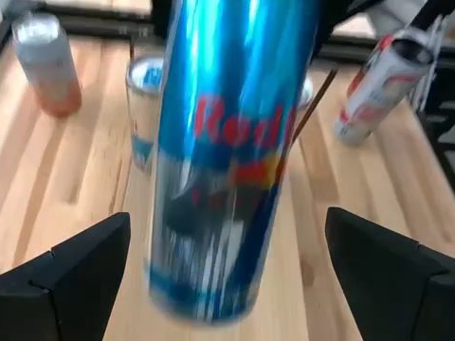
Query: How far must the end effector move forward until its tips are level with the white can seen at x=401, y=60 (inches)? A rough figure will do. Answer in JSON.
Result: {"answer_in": 12}
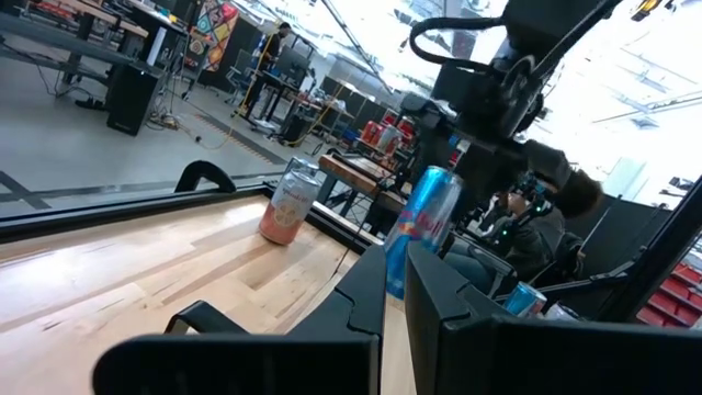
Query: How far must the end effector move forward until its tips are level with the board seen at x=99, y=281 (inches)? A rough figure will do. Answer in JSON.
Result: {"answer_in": 8}
